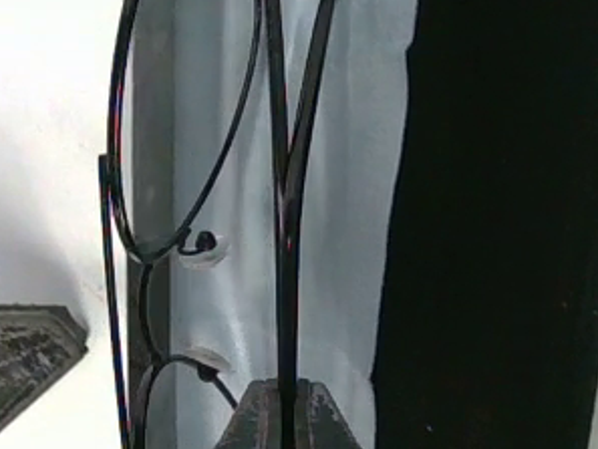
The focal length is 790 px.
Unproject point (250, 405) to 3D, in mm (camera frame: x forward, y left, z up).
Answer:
(128, 8, -30)

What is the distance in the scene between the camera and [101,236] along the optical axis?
0.209 meters

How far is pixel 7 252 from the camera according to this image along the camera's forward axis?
0.235 m

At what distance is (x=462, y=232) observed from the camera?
0.448 feet

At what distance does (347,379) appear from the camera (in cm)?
15.8

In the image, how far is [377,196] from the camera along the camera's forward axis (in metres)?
0.146

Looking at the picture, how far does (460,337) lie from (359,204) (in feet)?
0.101

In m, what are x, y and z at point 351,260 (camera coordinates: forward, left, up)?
(0.151, -0.010, -0.007)

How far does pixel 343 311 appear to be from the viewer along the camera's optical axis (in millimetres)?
155

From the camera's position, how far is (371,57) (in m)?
0.144

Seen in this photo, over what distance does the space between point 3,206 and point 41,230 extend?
0.061 ft

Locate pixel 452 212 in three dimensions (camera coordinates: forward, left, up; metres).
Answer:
(0.138, -0.026, 0.002)

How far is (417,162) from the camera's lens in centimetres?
14.1

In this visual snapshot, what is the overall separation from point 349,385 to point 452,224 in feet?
0.139

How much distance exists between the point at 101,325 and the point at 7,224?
0.155ft

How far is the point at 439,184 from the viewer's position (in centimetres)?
13.9
